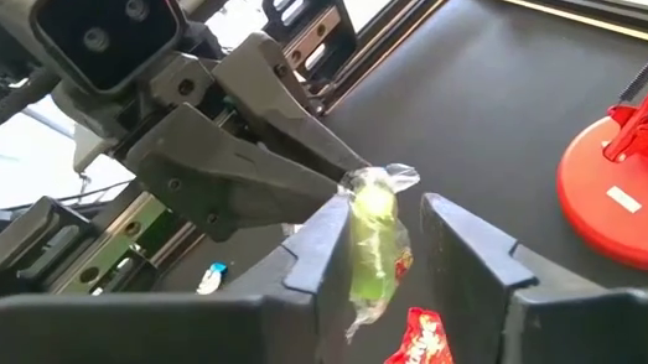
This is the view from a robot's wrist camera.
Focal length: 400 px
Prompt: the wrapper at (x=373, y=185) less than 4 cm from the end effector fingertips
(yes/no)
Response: yes

